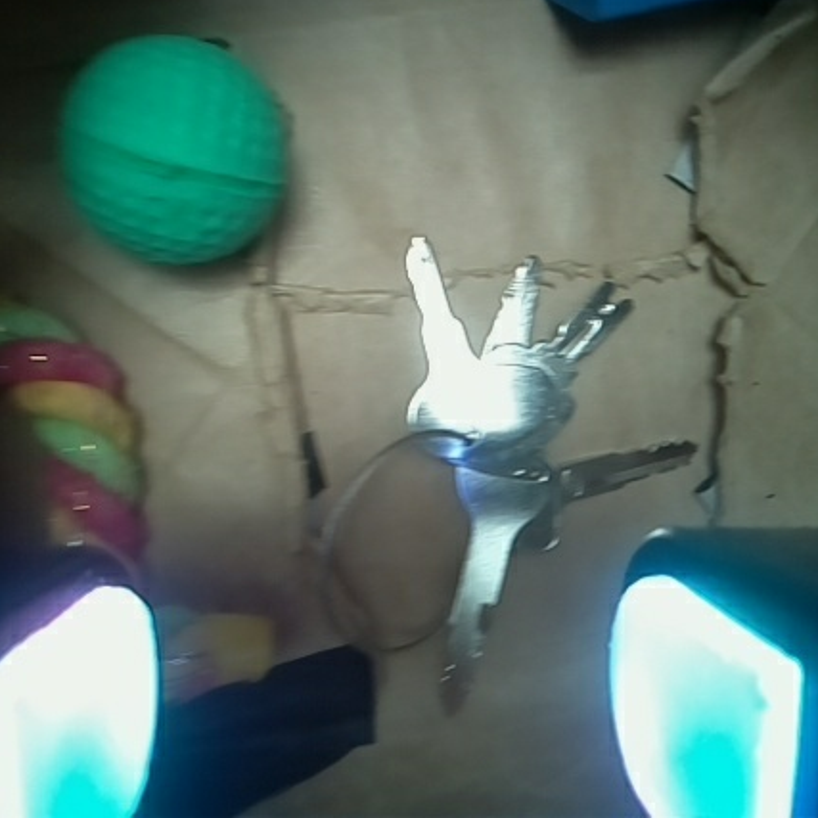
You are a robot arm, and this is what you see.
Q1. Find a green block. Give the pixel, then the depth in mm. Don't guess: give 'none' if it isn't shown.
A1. none

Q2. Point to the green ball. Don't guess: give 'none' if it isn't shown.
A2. (175, 148)

